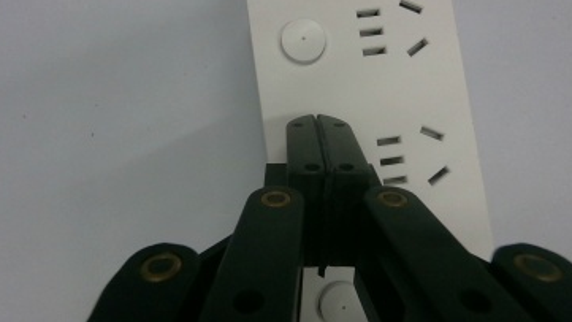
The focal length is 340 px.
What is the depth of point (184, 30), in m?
0.140
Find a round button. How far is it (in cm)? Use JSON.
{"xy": [305, 37], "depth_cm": 11.1}
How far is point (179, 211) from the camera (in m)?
0.135
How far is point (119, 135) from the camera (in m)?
0.136
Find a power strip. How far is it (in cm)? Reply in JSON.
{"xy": [357, 57], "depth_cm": 11.2}
